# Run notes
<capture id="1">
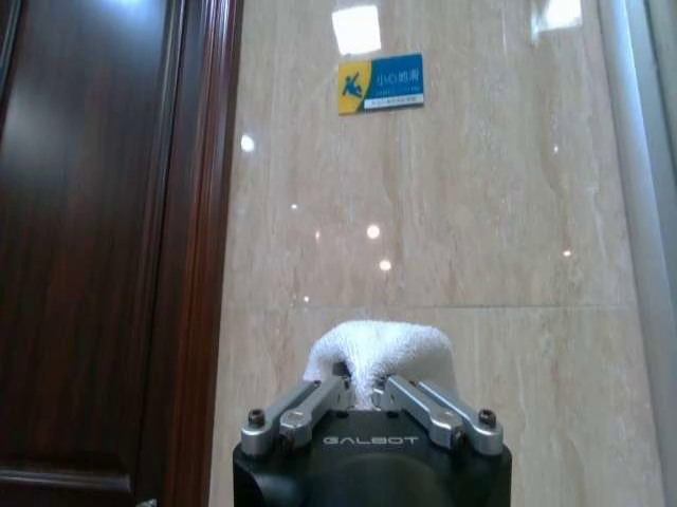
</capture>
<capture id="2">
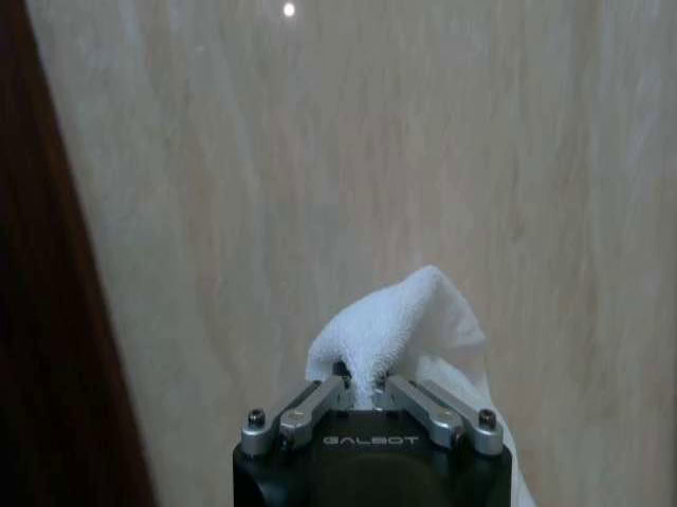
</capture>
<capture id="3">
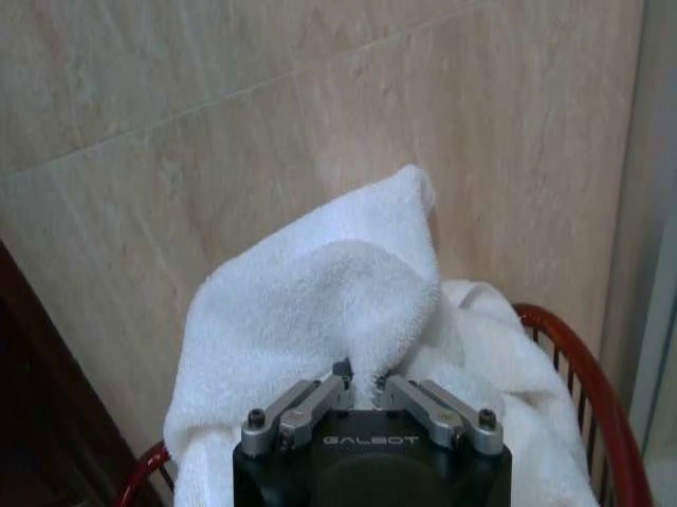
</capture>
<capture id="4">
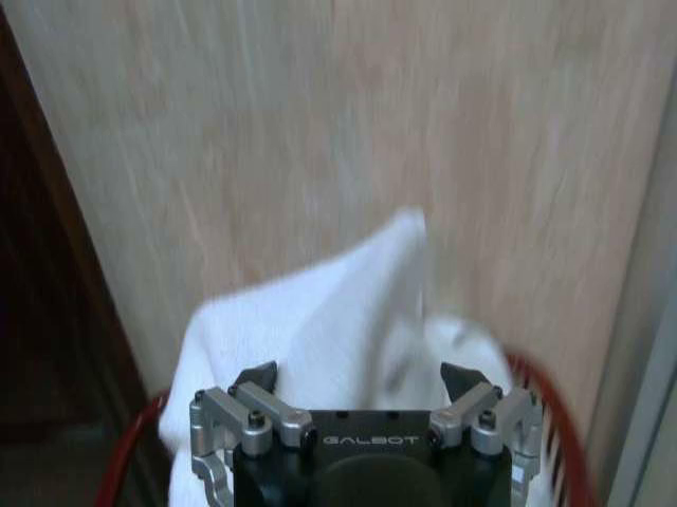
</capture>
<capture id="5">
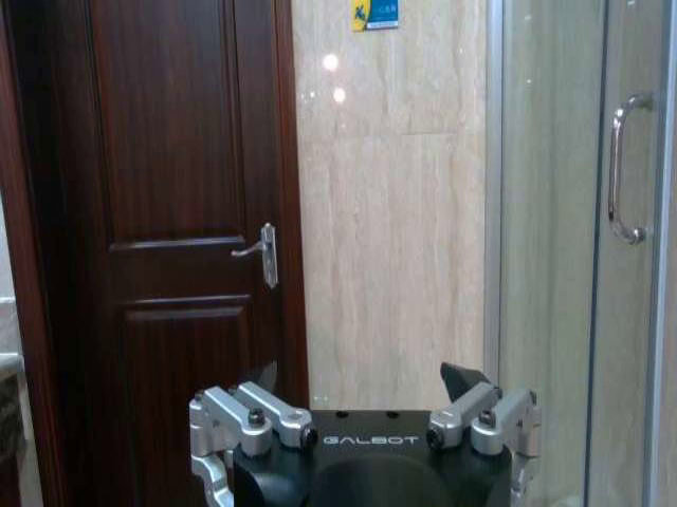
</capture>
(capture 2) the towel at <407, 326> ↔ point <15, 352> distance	27.7 centimetres.
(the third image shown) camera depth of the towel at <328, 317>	19.8 centimetres.
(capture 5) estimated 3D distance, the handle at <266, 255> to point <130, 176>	44.9 centimetres.
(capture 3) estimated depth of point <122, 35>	21.3 centimetres.
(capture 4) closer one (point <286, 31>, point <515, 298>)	Point <286, 31>.
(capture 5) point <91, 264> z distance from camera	105.5 centimetres.
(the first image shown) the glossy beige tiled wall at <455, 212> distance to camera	43.0 centimetres.
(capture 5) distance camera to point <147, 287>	105.9 centimetres.
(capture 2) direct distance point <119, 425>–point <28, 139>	17.8 centimetres.
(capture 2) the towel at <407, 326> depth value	19.5 centimetres.
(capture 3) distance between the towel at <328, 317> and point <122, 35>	18.5 centimetres.
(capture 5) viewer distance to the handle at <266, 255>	102.4 centimetres.
